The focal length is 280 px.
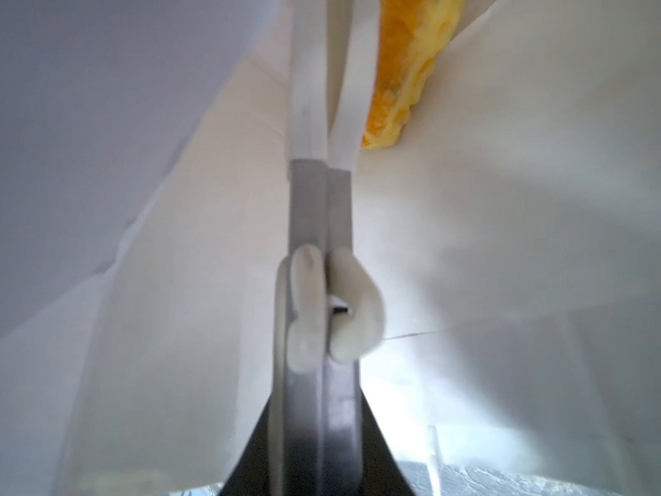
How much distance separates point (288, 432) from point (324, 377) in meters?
0.01

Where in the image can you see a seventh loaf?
[402, 85]

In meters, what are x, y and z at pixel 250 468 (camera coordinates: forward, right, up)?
(0.062, -0.018, -0.046)

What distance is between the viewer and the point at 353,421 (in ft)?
0.21

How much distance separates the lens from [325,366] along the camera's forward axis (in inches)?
2.70

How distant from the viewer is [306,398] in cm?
6.4

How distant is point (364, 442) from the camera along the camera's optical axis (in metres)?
0.07

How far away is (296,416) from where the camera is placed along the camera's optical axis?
6.3 cm

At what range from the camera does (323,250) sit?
0.08m

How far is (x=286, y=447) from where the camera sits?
6.2 centimetres

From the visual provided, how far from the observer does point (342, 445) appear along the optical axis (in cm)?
6.3

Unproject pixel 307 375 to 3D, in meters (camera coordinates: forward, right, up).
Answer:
(0.067, -0.006, -0.028)
